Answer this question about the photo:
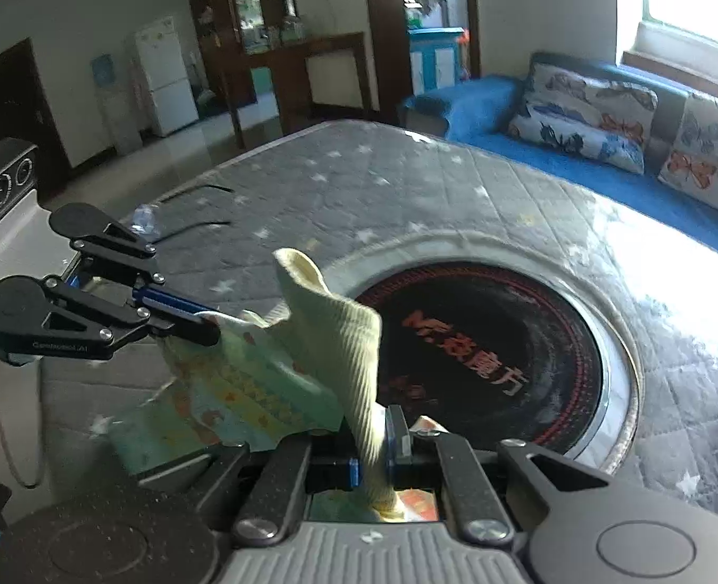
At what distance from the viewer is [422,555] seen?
0.047 m

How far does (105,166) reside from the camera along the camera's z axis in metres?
3.721

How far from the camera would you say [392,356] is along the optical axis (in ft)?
1.014

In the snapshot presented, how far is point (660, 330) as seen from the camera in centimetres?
27.8

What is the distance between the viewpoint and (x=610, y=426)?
8.86 inches

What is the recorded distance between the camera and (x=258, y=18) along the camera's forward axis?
10.663 ft

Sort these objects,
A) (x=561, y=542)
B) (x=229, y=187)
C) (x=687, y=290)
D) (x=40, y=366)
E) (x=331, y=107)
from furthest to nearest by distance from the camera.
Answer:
(x=331, y=107)
(x=229, y=187)
(x=40, y=366)
(x=687, y=290)
(x=561, y=542)

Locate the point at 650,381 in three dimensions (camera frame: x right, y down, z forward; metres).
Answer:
(0.232, 0.067, 0.242)

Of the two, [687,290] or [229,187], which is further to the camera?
[229,187]

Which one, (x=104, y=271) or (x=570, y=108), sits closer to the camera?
(x=104, y=271)

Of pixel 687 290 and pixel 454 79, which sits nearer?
pixel 687 290

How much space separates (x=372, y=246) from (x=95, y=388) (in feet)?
1.072

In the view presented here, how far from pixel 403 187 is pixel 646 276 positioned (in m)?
0.329

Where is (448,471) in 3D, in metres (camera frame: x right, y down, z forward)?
(0.018, 0.036, 0.072)

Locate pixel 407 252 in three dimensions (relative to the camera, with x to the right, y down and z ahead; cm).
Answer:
(5.0, -4.1, 40.6)

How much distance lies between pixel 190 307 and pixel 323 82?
10.464 feet

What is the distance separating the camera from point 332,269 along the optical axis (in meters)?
0.400

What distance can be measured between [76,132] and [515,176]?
15.949 ft

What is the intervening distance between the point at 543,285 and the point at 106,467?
422 mm

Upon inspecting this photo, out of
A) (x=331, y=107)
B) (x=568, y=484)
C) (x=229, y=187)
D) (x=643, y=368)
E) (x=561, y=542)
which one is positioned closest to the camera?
(x=561, y=542)

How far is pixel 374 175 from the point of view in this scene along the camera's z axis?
0.559 meters

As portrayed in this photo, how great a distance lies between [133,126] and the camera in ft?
12.390

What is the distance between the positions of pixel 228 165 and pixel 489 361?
622mm
